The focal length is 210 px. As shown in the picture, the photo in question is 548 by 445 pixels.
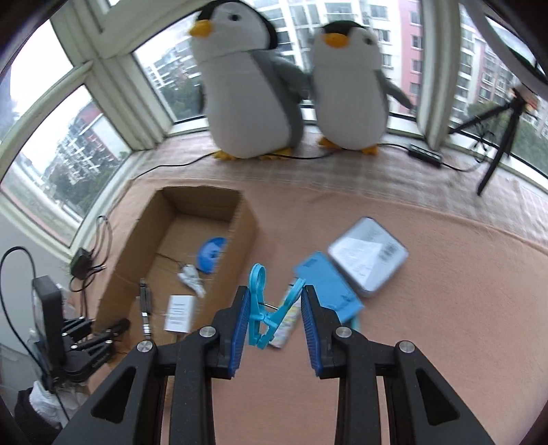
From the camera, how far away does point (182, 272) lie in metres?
0.260

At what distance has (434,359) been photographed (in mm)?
151

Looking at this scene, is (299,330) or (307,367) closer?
(307,367)

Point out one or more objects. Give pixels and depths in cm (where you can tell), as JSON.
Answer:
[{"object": "turquoise clothes peg", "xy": [255, 313], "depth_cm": 11.7}, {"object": "patterned tube", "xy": [288, 320]}, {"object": "black tripod", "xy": [503, 145]}, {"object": "blue phone stand", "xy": [329, 288], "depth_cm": 20.6}, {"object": "grey tin", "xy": [370, 257], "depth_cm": 20.6}]

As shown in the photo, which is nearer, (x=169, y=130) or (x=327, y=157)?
(x=327, y=157)

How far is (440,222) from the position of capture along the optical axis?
0.732 feet

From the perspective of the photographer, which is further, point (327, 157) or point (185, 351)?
point (327, 157)

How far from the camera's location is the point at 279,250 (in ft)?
0.859

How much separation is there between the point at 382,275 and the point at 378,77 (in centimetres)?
25.1

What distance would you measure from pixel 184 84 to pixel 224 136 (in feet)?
0.899

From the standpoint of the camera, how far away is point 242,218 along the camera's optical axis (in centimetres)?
22.9

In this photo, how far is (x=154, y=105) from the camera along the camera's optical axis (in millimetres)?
443

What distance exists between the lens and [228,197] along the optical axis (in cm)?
25.4

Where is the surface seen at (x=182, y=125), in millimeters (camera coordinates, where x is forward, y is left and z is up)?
(509, 268, 324)

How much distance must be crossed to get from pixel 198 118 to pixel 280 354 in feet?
1.909

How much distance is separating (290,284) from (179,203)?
0.217m

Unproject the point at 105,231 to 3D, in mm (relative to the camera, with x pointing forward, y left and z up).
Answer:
(396, 418, 15)

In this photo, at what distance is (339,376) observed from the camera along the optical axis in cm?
6.5
